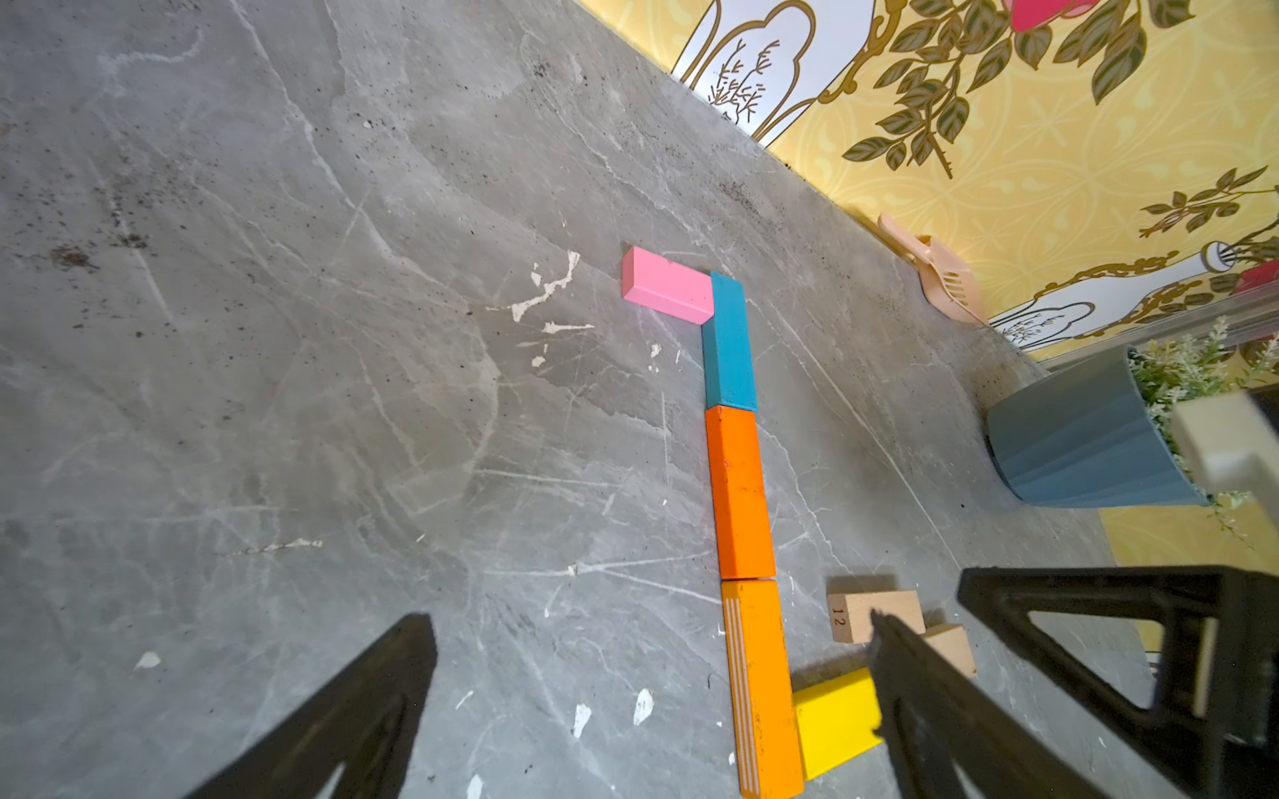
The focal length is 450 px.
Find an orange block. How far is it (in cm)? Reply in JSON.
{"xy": [743, 534], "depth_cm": 24.1}
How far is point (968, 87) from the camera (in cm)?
40.0
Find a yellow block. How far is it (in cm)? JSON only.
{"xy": [837, 708], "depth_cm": 23.5}
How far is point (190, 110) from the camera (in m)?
0.181
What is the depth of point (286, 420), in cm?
16.4
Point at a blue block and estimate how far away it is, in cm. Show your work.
Pixel: (726, 337)
Edges: (722, 275), (732, 407)
Apparent size = √((732 − 722)² + (407 − 275)²) = 132 px
Actual size ≈ 8.9 cm
Depth = focal length × actual size / apparent size = 450 × 8.9 / 132 = 30.3 cm
